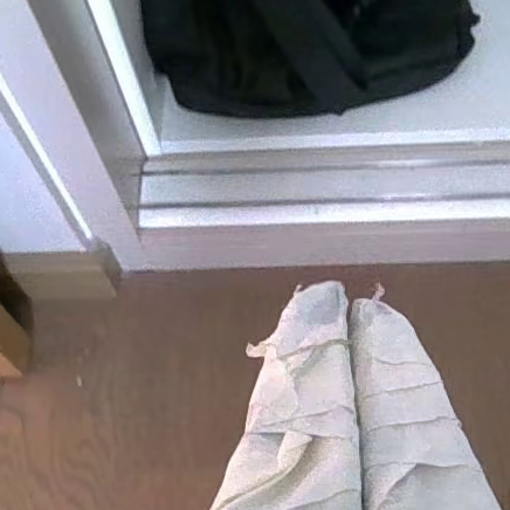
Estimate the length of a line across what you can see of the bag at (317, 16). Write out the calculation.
Physical size ~ 34.9 cm
Edge pixels: (140, 16), (477, 16)
Apparent size = 477 - 140 = 337 px
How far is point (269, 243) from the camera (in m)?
0.79
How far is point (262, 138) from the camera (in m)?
0.80
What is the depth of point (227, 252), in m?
0.80
